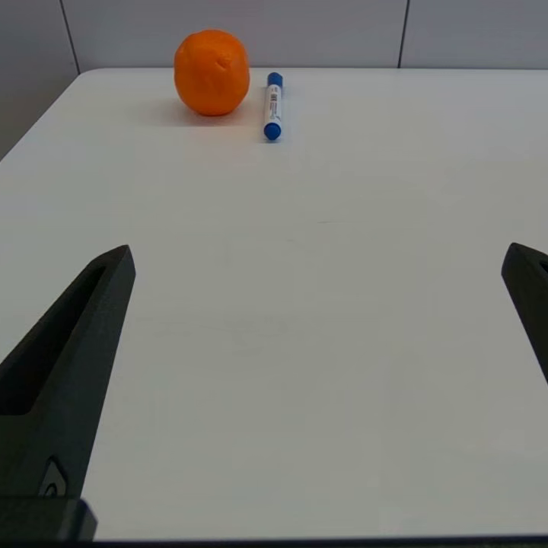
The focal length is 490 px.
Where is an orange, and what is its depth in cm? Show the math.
Position in the image: (211, 73)
Endpoints: (211, 29), (211, 115)
Span in pixels = 115 - 29 = 86 px
True span ≈ 7.8 cm
Depth = focal length * true span / span in pixels = 490 * 7.8 / 86 = 44.4 cm
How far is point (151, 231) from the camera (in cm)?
34.4
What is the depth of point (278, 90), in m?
0.509
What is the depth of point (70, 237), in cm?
33.9
